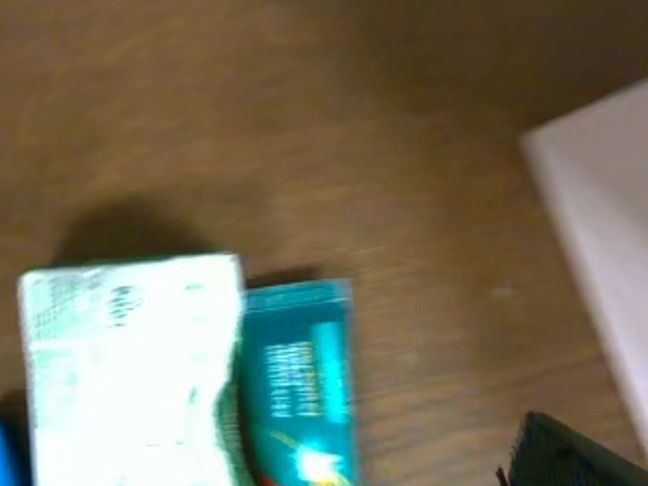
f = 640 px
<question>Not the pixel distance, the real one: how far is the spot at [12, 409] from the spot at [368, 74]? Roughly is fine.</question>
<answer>148 millimeters.</answer>
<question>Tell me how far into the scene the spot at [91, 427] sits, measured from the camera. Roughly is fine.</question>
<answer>152 millimeters.</answer>
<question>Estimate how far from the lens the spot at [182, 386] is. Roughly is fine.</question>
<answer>158 millimeters.</answer>
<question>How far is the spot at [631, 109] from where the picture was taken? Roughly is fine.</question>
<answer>166 millimeters.</answer>
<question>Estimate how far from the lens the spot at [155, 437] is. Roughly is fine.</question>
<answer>154 millimeters.</answer>
